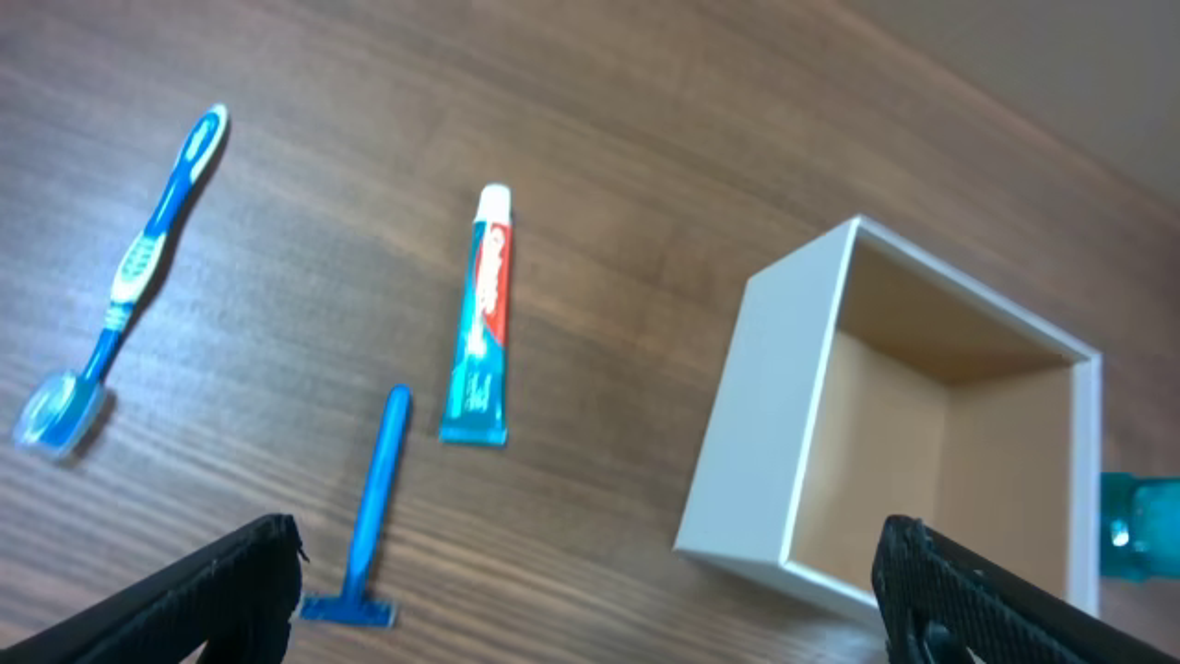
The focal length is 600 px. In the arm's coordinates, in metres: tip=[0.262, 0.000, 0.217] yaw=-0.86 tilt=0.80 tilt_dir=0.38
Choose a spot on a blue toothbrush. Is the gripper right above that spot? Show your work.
Blue toothbrush: pixel (63, 406)
Where the gripper would land: (442, 521)
Error right in the picture ≈ -0.163 m
Error up in the picture ≈ 0.045 m
Picture right, in the arm's axes = (cos(yaw), sin(yaw)) = (cos(-0.86), sin(-0.86)) = (0.652, -0.758)
Picture up, in the arm's axes = (-sin(yaw), cos(yaw)) = (0.758, 0.652)
Move = error right · picture right + error up · picture up = -0.163 · (0.652, -0.758) + 0.045 · (0.758, 0.652) = (-0.072, 0.153) m
New position = tip + move = (0.262, 0.000) + (-0.072, 0.153) = (0.190, 0.153) m
Length of the move = √((-0.072)² + 0.153²) = 0.169 m
Lined up (within 0.02 m)? 0.169 ≥ 0.02, so no
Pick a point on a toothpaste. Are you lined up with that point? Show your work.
Toothpaste: pixel (472, 425)
Where the gripper would land: (442, 521)
Error right in the picture ≈ 0.011 m
Error up in the picture ≈ 0.048 m
Picture right, in the arm's axes = (cos(yaw), sin(yaw)) = (cos(-0.86), sin(-0.86)) = (0.652, -0.758)
Picture up, in the arm's axes = (-sin(yaw), cos(yaw)) = (0.758, 0.652)
Move = error right · picture right + error up · picture up = 0.011 · (0.652, -0.758) + 0.048 · (0.758, 0.652) = (0.044, 0.023) m
New position = tip + move = (0.262, 0.000) + (0.044, 0.023) = (0.306, 0.023) m
Length of the move = √(0.044² + 0.023²) = 0.050 m
Lined up (within 0.02 m)? 0.050 ≥ 0.02, so no
